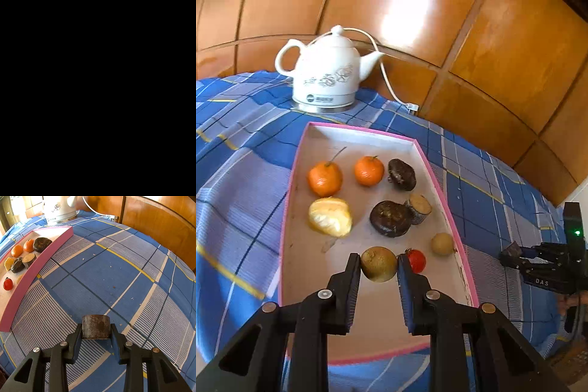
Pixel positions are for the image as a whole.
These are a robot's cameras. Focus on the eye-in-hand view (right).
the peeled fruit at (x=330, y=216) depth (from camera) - 172 mm.
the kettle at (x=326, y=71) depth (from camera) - 283 mm.
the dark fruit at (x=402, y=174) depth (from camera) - 245 mm.
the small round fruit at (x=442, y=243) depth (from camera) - 206 mm.
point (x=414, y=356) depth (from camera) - 133 mm.
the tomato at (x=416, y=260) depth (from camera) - 176 mm.
